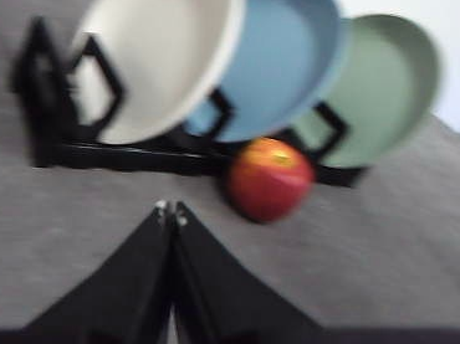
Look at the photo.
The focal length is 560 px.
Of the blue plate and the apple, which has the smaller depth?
the apple
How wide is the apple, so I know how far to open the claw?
76 millimetres
